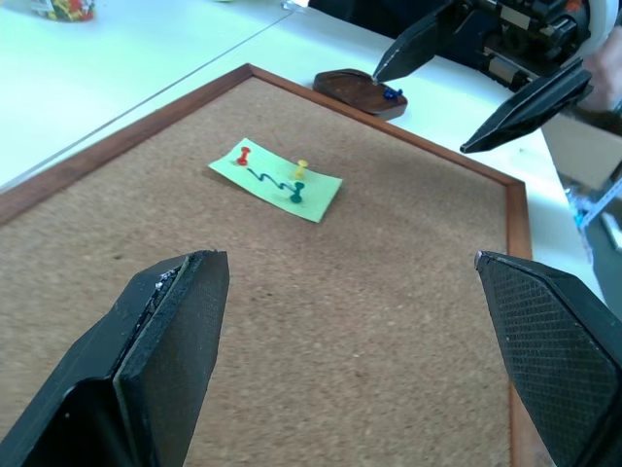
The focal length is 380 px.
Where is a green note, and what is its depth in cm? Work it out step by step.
Pixel: (307, 201)
Edges: (224, 157), (329, 202)
Apparent size = sqrt((329 - 224)**2 + (202 - 157)**2) = 114 px
Real size ~ 8.1 cm
Depth = focal length * real size / apparent size = 380 * 8.1 / 114 = 27.0 cm
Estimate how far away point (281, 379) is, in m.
0.17
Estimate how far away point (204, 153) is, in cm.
27.4
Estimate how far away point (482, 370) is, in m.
0.20
